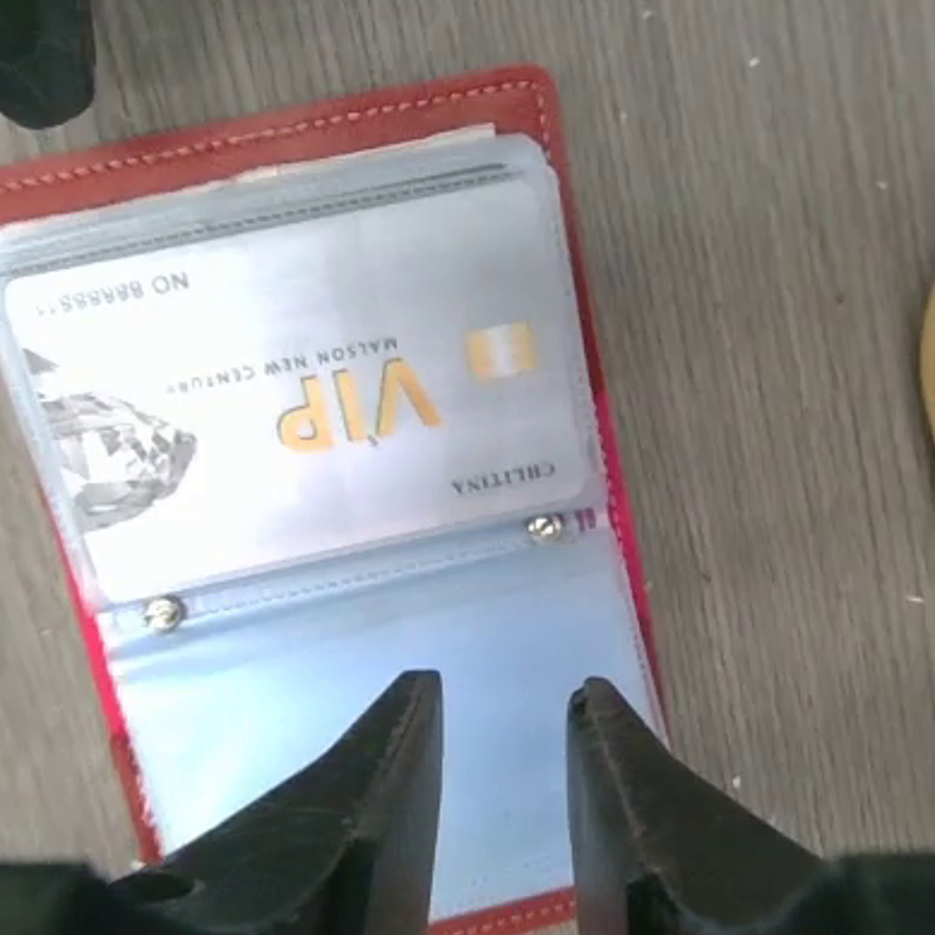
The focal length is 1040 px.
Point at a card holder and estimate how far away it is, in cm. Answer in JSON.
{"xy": [280, 284], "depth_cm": 16.7}
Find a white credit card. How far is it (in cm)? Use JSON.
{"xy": [308, 378], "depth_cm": 17.2}
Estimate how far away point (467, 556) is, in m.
0.188
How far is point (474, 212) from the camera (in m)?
0.168
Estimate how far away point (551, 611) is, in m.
0.193
